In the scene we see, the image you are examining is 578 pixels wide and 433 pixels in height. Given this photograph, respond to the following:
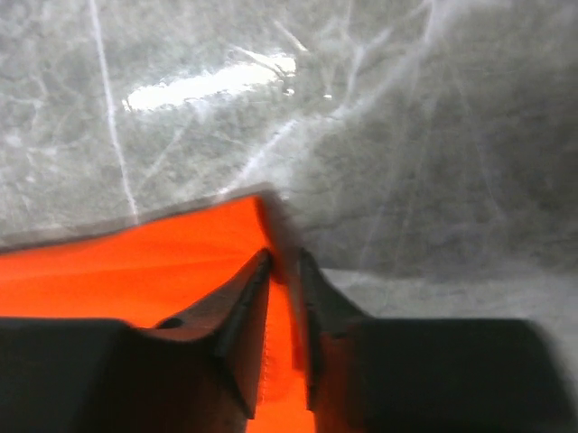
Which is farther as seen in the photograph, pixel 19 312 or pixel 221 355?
pixel 19 312

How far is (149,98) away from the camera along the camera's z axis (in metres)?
0.138

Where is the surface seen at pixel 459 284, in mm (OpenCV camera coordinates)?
(65, 28, 140)

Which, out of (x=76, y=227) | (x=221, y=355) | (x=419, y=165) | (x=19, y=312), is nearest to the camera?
(x=221, y=355)

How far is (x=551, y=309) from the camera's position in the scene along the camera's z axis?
136 mm

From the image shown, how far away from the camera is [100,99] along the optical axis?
0.143 metres

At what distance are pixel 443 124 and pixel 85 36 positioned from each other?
13.6 cm

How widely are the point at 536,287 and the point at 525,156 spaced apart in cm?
5.3

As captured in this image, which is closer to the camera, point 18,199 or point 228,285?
point 228,285

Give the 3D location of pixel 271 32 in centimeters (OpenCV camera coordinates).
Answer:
(-0.8, -6.1, 11.7)

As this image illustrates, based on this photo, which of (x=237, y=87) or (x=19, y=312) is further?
(x=19, y=312)

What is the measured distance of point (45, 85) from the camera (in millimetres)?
147

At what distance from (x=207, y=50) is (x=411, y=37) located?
6.9 centimetres

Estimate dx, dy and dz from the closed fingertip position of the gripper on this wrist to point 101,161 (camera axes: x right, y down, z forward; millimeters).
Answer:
(-81, -42, 7)

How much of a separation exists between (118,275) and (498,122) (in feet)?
0.569

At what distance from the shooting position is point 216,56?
0.410 feet

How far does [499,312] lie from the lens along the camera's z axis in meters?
0.141

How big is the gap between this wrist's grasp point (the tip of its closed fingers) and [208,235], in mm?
34

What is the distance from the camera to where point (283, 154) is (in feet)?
0.442

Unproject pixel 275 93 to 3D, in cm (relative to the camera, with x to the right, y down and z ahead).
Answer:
(-0.7, -4.3, 12.6)

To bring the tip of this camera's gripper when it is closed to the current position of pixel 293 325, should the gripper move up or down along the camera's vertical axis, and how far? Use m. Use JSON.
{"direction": "down", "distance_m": 0.033}

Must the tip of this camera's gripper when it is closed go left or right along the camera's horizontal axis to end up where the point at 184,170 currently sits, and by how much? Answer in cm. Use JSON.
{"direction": "left", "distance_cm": 4.1}

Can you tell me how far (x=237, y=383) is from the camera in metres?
0.071

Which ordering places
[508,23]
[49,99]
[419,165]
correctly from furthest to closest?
[49,99]
[419,165]
[508,23]

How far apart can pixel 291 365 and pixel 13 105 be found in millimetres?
174

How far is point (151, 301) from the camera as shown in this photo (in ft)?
0.572

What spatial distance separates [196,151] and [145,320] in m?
0.095
